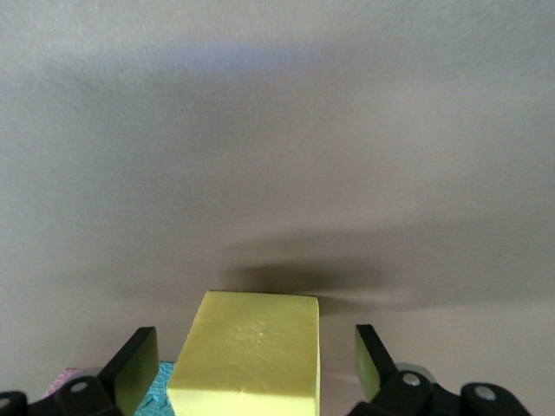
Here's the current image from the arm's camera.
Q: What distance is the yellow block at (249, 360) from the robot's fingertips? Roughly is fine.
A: 2 centimeters
